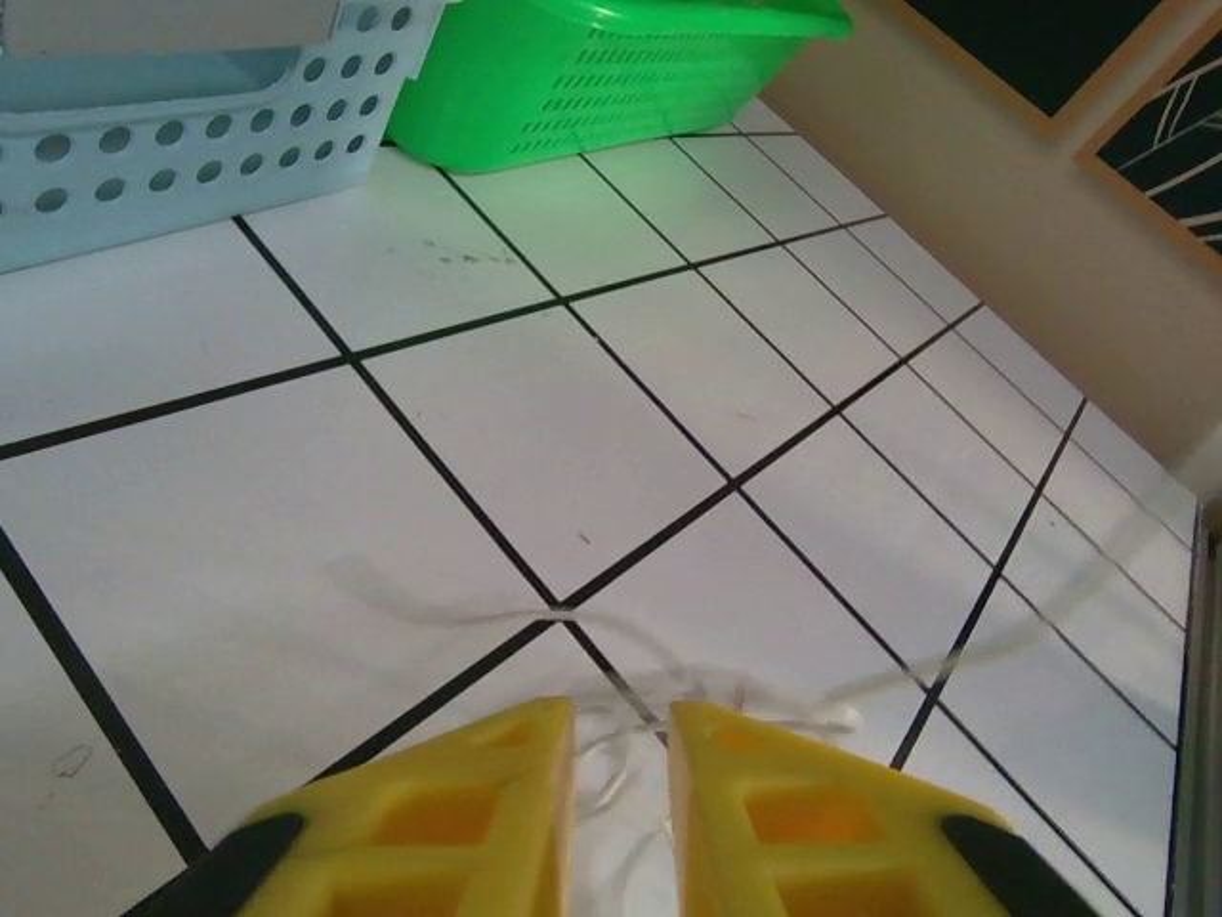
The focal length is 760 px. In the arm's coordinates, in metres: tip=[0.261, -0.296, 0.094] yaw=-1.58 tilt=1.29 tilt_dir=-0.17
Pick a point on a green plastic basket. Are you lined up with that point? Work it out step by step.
Green plastic basket: at (527, 81)
Going straight down, the gripper lands at: (411, 910)
Offset right in the image ≈ -0.025 m, ignoring height (the point only appears right of the landing spot because of the viewpoint)
Offset up in the image ≈ 0.257 m
Image right, in the arm's axes = (cos(yaw), sin(yaw)) = (cos(-1.58), sin(-1.58)) = (-0.009, -1.000)
Image up, in the arm's axes = (-sin(yaw), cos(yaw)) = (1.000, -0.009)
Move = offset right × image right + offset up × image up = -0.025 × (-0.009, -1.000) + 0.257 × (1.000, -0.009) = (0.257, 0.023) m
Target = tip + move = (0.261, -0.296) + (0.257, 0.023) = (0.518, -0.273) m
Distance to move = √(0.257² + 0.023²) = 0.258 m
Lined up (within 0.02 m)? 0.258 ≥ 0.02, so no
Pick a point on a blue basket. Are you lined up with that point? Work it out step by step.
Blue basket: at (121, 148)
Going straight down, the gripper lands at: (411, 910)
Offset right in the image ≈ -0.116 m
Offset up in the image ≈ 0.147 m
Image right, in the arm's axes = (cos(yaw), sin(yaw)) = (cos(-1.58), sin(-1.58)) = (-0.009, -1.000)
Image up, in the arm's axes = (-sin(yaw), cos(yaw)) = (1.000, -0.009)
Move = offset right × image right + offset up × image up = -0.116 × (-0.009, -1.000) + 0.147 × (1.000, -0.009) = (0.148, 0.115) m
Target = tip + move = (0.261, -0.296) + (0.148, 0.115) = (0.409, -0.181) m
Distance to move = √(0.148² + 0.115²) = 0.187 m
Lined up (within 0.02 m)? 0.187 ≥ 0.02, so no
